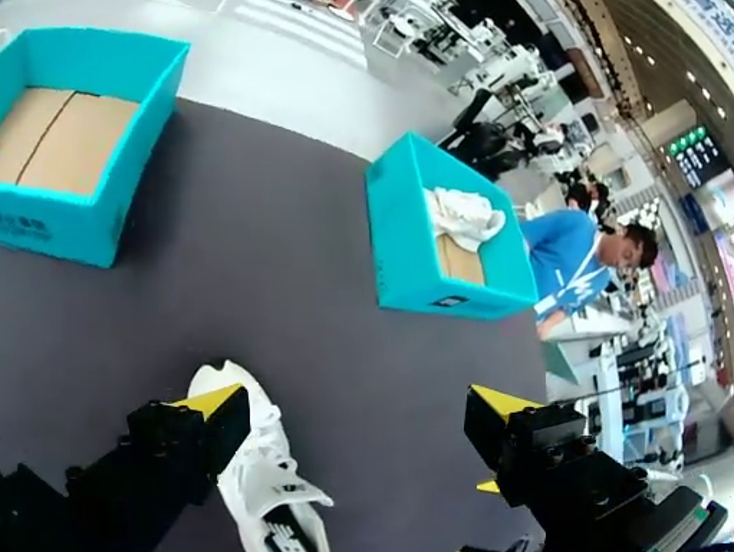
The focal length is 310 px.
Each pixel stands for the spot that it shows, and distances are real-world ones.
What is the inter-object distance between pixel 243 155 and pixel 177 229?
17.9 centimetres

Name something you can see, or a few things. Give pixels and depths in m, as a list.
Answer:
- shoe (269, 498): 0.170 m

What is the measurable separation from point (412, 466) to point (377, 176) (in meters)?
0.534

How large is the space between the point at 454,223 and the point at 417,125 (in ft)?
8.825

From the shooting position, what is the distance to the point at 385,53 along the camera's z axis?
3242 millimetres

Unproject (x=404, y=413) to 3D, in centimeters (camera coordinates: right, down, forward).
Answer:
(6.3, 22.6, 46.4)

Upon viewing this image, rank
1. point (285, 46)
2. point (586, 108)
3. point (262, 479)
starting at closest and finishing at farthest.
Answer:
point (262, 479) → point (285, 46) → point (586, 108)

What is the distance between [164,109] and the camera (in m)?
0.318

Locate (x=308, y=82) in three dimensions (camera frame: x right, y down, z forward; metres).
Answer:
(-0.464, -1.555, 2.057)

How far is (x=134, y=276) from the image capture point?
0.294m

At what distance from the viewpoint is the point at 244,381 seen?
293 mm

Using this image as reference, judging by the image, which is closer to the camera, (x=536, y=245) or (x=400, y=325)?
(x=400, y=325)

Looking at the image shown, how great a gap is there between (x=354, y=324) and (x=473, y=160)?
4.324 feet

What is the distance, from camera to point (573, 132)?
5334 millimetres

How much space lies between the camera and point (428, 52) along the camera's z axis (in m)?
3.878

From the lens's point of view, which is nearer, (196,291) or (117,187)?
(117,187)

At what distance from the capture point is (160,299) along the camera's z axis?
307mm

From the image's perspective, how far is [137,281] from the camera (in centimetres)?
29.5
